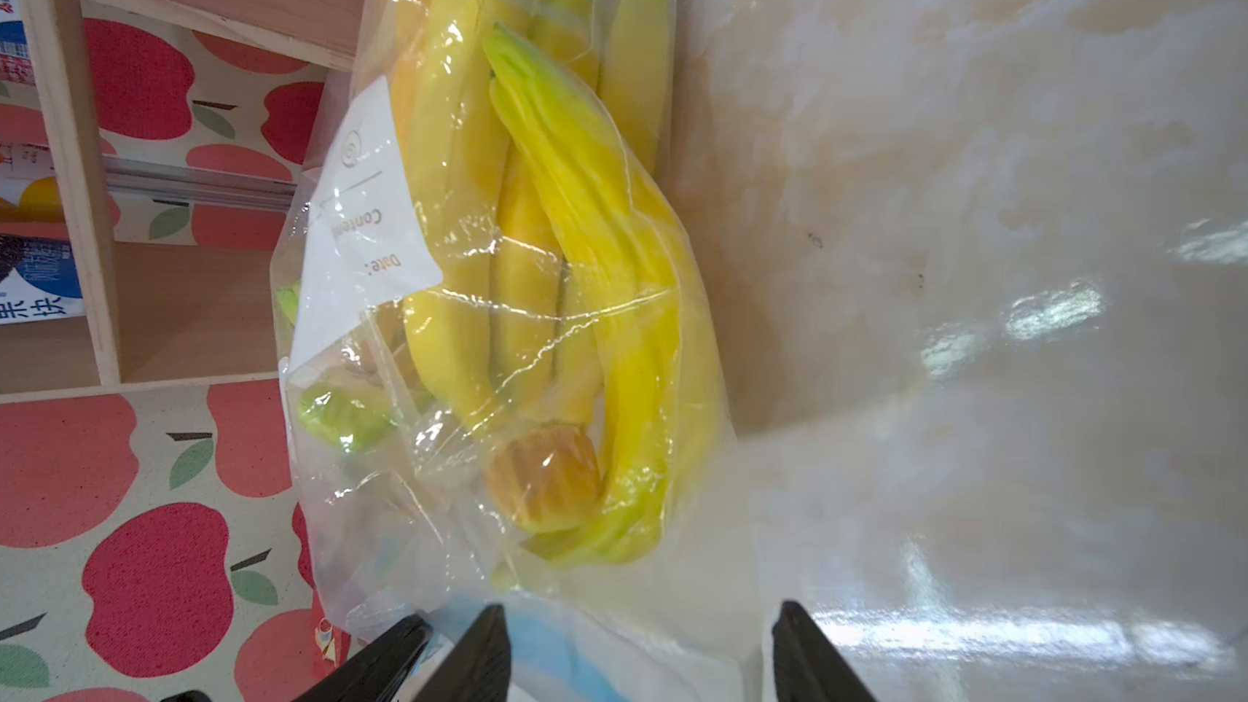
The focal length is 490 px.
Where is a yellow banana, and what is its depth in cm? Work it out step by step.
Position in the image: (454, 149)
Edge pixels: (407, 177), (500, 184)
Size in the image = √((500 - 407)² + (184 - 177)²) = 93 px
True size ≈ 2.7 cm
Depth = focal length · true size / size in the image = 490 · 2.7 / 93 = 14.2 cm
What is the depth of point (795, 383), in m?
0.17
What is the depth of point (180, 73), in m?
0.62
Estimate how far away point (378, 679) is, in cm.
13.4
